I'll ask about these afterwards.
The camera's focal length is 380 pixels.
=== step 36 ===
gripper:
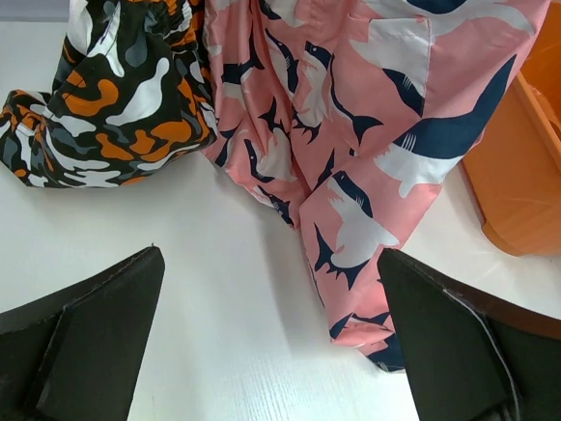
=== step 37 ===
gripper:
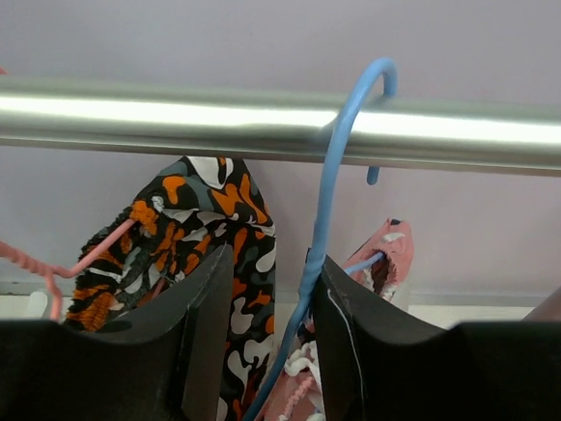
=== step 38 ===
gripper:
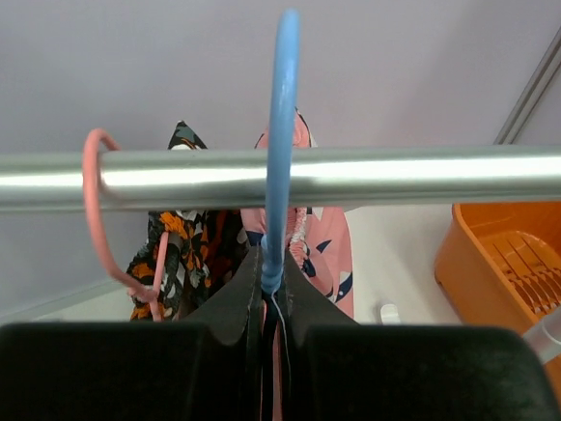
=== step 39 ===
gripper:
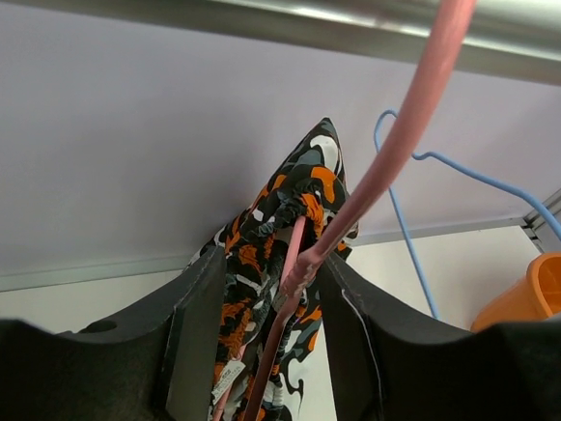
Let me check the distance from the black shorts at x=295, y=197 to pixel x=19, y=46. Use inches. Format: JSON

{"value_in": 9.8}

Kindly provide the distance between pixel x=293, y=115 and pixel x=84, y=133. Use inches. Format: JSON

{"value_in": 8.2}

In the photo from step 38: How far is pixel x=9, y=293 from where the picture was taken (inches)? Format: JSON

{"value_in": 22.3}

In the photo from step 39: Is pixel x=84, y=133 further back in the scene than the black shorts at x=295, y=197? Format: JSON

{"value": true}

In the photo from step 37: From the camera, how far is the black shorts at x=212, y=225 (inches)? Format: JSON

{"value_in": 10.8}

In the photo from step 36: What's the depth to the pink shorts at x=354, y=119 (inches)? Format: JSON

{"value_in": 11.4}

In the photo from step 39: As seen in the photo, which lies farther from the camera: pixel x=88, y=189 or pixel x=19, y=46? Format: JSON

{"value": "pixel x=88, y=189"}

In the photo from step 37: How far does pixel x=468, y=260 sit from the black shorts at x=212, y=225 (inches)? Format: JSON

{"value_in": 17.5}

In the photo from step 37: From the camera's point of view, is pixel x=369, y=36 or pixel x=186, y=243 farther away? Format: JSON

{"value": "pixel x=369, y=36"}

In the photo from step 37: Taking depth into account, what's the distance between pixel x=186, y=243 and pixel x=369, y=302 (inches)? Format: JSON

{"value_in": 7.6}

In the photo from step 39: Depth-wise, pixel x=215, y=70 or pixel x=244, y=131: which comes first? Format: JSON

{"value": "pixel x=215, y=70"}

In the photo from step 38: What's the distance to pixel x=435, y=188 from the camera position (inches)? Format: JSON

{"value_in": 4.6}

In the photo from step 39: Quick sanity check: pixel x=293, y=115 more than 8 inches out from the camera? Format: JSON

{"value": true}

